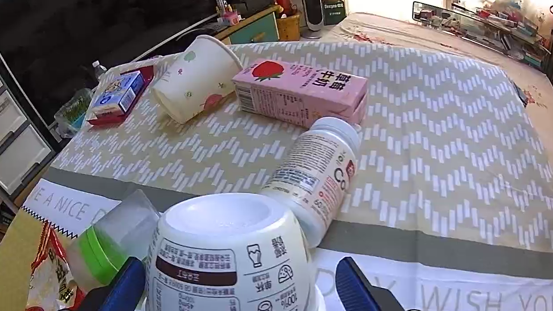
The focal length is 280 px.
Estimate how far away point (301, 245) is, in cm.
10.9
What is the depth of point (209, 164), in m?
0.24
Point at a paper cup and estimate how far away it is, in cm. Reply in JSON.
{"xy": [193, 84], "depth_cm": 25.9}
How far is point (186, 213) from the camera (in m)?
0.12
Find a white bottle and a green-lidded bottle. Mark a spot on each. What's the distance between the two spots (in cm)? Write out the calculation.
White bottle: pixel (313, 173), depth: about 15.2 cm
Green-lidded bottle: pixel (113, 241), depth: about 15.4 cm
Difference in the image plane: about 12.6 cm
Depth difference = 15.4 - 15.2 = 0.2 cm
Total distance = sqrt(difference in the image plane^2 + depth difference^2) = sqrt(12.6^2 + 0.2^2) = 12.6 cm
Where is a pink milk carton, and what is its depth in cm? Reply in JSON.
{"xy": [299, 93], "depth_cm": 21.6}
